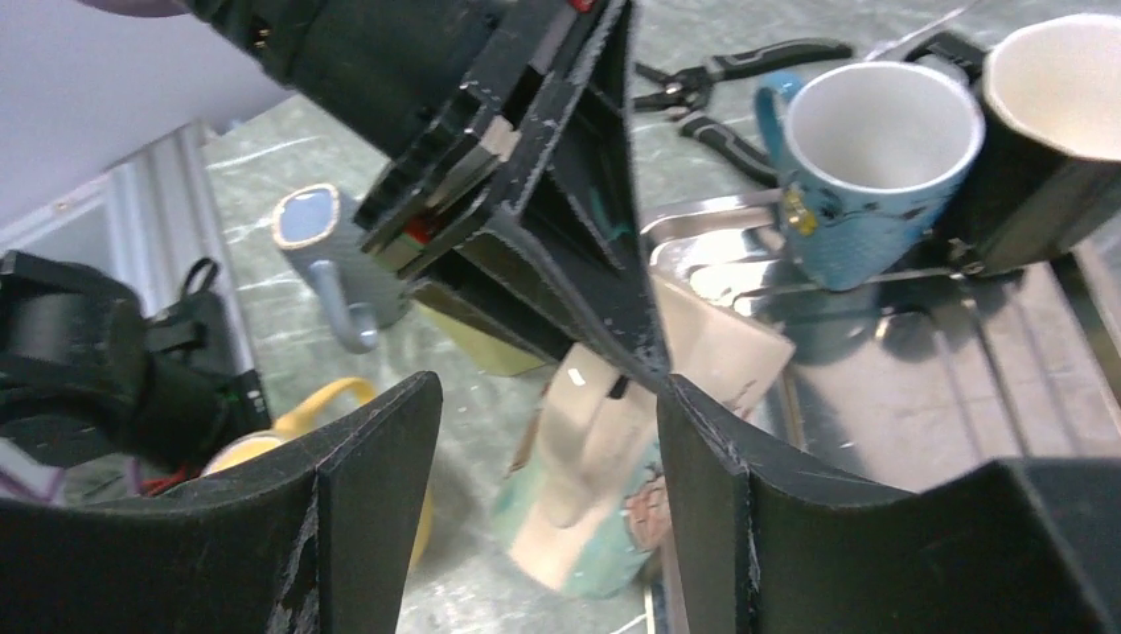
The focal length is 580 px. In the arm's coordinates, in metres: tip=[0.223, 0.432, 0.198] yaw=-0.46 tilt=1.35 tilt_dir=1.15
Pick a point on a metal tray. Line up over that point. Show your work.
Metal tray: pixel (944, 377)
Where the gripper would land: (580, 430)
Error right in the picture ≈ 0.172 m
Error up in the picture ≈ 0.059 m
Picture right, in the arm's axes = (cos(yaw), sin(yaw)) = (cos(-0.46), sin(-0.46)) = (0.896, -0.444)
Picture up, in the arm's axes = (-sin(yaw), cos(yaw)) = (0.444, 0.896)
Move = error right × picture right + error up × picture up = 0.172 × (0.896, -0.444) + 0.059 × (0.444, 0.896) = (0.180, -0.024) m
New position = tip + move = (0.223, 0.432) + (0.180, -0.024) = (0.403, 0.408) m
Distance to move = √(0.180² + (-0.024)²) = 0.182 m
Lined up before moving (within 0.02 m)? 0.182 ≥ 0.02, so no
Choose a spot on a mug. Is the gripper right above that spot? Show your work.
Mug: pixel (874, 141)
Where the gripper would land: (580, 430)
Error right in the picture ≈ 0.141 m
Error up in the picture ≈ 0.160 m
Picture right, in the arm's axes = (cos(yaw), sin(yaw)) = (cos(-0.46), sin(-0.46)) = (0.896, -0.444)
Picture up, in the arm's axes = (-sin(yaw), cos(yaw)) = (0.444, 0.896)
Move = error right × picture right + error up × picture up = 0.141 × (0.896, -0.444) + 0.160 × (0.444, 0.896) = (0.197, 0.081) m
New position = tip + move = (0.223, 0.432) + (0.197, 0.081) = (0.420, 0.513) m
Distance to move = √(0.197² + 0.081²) = 0.213 m
Lined up (within 0.02 m)? 0.213 ≥ 0.02, so no
